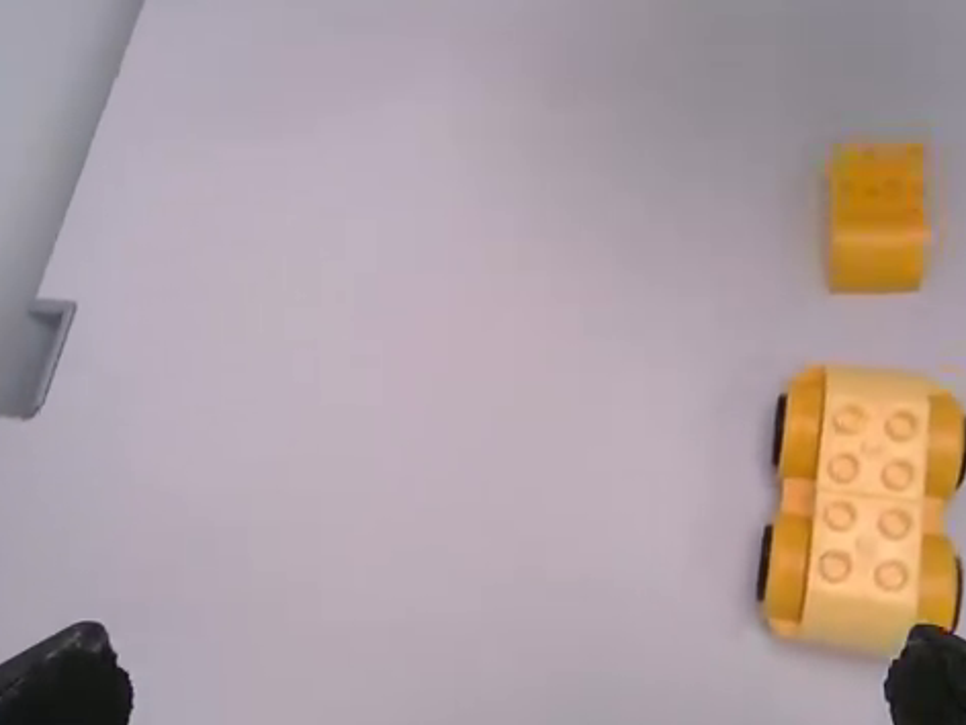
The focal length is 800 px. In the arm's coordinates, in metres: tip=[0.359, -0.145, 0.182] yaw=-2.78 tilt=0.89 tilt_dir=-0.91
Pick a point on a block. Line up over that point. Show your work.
Block: at (881, 220)
Where the gripper would land: (708, 687)
Gap right in the image ≈ 0.081 m
Gap up in the image ≈ 0.160 m
Image right, in the arm's axes = (cos(yaw), sin(yaw)) = (cos(-2.78), sin(-2.78)) = (-0.935, -0.354)
Image up, in the arm's axes = (-sin(yaw), cos(yaw)) = (0.354, -0.935)
Move = gap right × image right + gap up × image up = 0.081 × (-0.935, -0.354) + 0.160 × (0.354, -0.935) = (-0.019, -0.178) m
New position = tip + move = (0.359, -0.145) + (-0.019, -0.178) = (0.340, -0.323) m
Distance to move = √((-0.019)² + (-0.178)²) = 0.179 m
Lined up already (within 0.02 m)? 0.179 ≥ 0.02, so no
